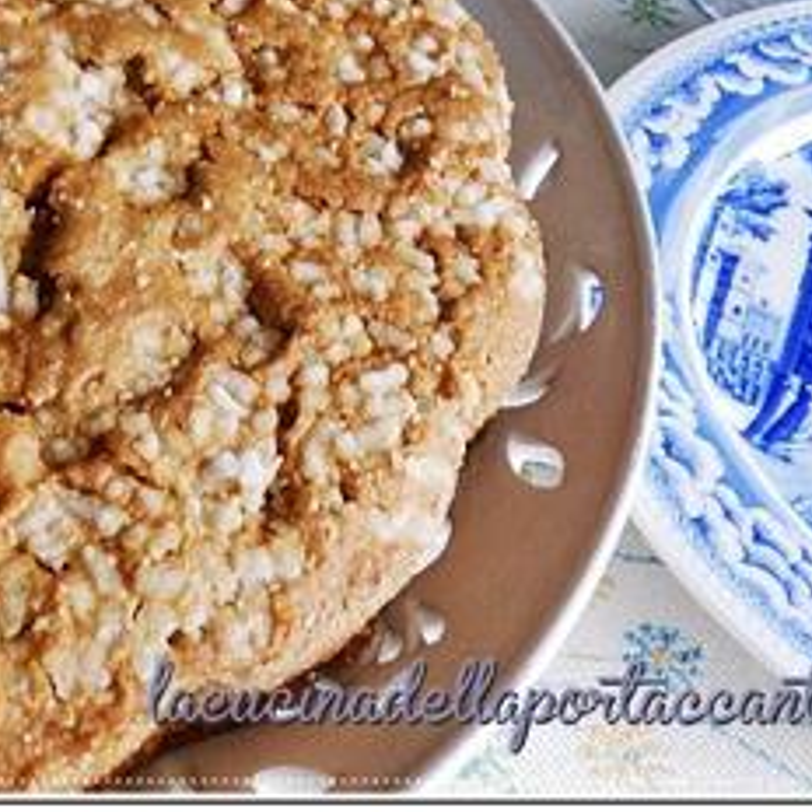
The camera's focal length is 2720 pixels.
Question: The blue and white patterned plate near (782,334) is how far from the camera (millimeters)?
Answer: 719 millimetres

